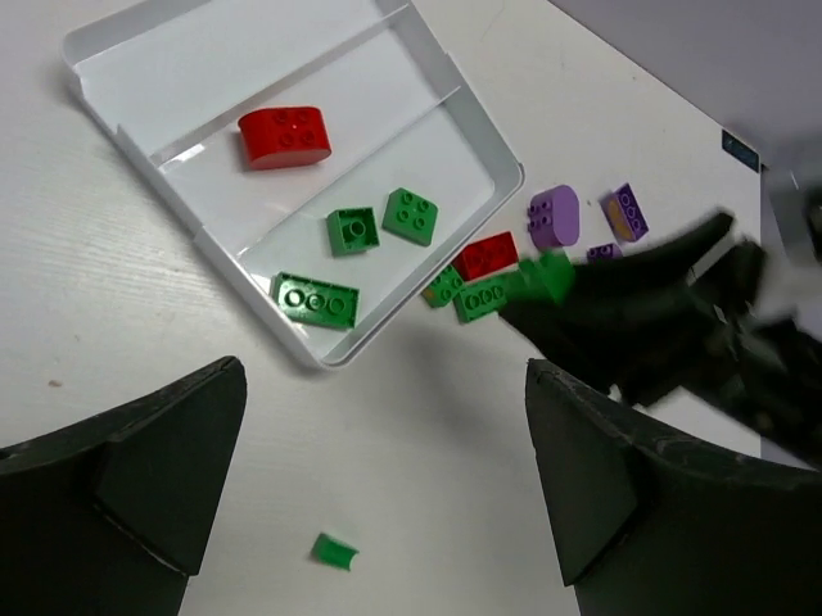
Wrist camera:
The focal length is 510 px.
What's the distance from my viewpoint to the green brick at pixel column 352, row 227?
40.1 cm
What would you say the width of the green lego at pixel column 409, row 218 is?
4.4 cm
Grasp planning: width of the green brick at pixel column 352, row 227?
3.9 cm
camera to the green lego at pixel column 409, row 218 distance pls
41.5 cm
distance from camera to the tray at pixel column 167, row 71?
35.2 cm
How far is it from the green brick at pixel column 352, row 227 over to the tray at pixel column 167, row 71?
17.0 cm
